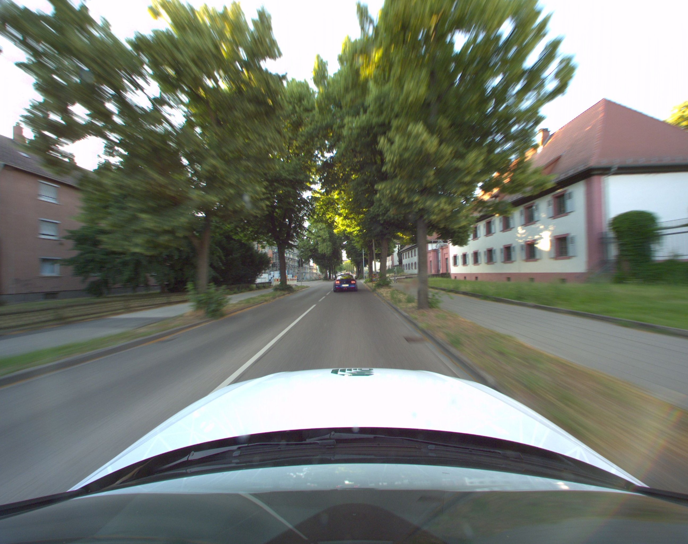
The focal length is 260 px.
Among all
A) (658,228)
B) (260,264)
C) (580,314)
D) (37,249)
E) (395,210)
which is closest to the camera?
(580,314)

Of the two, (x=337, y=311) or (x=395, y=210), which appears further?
(x=337, y=311)

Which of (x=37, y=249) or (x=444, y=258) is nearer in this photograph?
(x=37, y=249)

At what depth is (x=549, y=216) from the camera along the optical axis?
19177mm

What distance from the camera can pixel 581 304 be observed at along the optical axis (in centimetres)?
836

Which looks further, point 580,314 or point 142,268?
point 142,268

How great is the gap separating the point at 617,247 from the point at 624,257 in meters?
0.59

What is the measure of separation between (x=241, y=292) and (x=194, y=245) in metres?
12.9

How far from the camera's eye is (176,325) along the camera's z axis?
26.4 feet

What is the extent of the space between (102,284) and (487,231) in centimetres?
3496

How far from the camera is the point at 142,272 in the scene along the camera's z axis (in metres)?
17.5

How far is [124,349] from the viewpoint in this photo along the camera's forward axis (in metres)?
5.97

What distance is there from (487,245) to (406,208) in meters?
23.0

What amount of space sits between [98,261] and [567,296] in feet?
82.2

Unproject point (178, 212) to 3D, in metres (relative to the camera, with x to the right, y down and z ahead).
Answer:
(-5.76, -1.93, 8.70)

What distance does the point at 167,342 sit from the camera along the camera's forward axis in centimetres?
662

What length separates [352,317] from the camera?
29.5ft

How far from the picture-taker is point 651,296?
28.7 ft

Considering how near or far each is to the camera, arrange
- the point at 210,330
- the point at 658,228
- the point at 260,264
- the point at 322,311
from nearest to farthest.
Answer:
1. the point at 210,330
2. the point at 322,311
3. the point at 658,228
4. the point at 260,264

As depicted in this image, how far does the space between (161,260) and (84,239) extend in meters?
4.61

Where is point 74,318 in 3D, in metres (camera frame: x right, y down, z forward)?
(-9.54, 1.64, 8.94)

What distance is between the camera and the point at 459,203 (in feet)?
29.3

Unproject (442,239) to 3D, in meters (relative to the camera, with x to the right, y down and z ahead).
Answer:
(7.18, -2.36, 19.72)
